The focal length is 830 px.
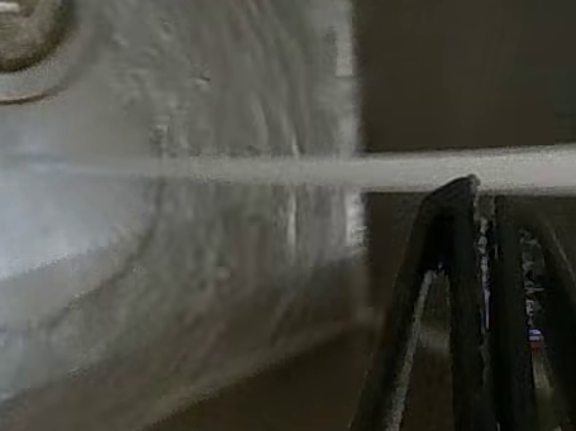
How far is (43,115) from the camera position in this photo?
48.0 cm

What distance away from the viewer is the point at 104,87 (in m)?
0.503

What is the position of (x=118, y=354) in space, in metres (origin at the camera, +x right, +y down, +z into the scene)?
(-0.101, 0.085, 0.515)

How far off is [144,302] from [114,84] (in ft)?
0.440

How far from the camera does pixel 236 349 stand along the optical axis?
0.576 metres

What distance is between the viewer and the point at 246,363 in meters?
0.583

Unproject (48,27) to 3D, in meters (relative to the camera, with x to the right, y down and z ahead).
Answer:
(-0.130, -0.104, 0.480)

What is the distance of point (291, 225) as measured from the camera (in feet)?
1.970

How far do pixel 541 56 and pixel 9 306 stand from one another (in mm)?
342

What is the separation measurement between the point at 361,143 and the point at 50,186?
239 millimetres

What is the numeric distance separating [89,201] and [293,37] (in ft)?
0.625

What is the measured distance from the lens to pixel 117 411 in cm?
51.7

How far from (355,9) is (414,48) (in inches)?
2.41

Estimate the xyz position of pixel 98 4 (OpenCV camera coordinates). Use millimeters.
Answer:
(-108, -122, 499)

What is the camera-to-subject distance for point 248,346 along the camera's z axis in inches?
23.00

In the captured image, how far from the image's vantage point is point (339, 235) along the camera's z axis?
2.078 feet

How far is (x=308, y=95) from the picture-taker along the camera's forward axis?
1.985 feet

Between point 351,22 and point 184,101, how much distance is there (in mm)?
148
